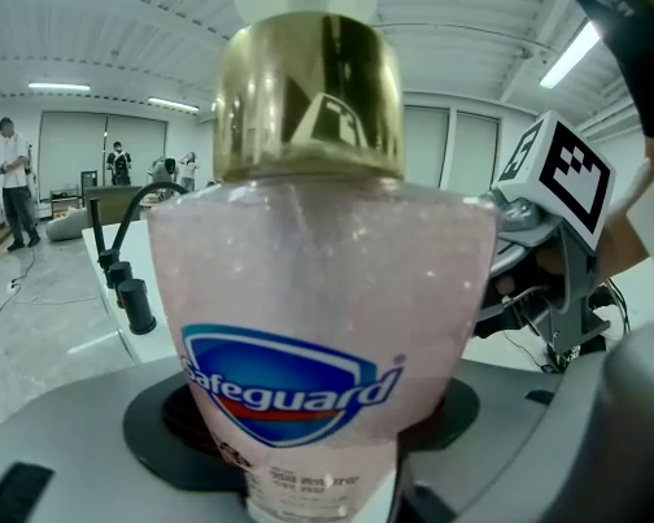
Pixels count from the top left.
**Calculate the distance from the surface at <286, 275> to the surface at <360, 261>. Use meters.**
0.024 meters.

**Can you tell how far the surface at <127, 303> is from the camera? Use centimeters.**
20.4 centimeters.

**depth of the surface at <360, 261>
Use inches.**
2.5 inches.

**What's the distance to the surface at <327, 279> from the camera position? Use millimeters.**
63 millimeters.

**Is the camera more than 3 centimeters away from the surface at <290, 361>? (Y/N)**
Y.

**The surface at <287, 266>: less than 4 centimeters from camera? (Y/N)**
N.

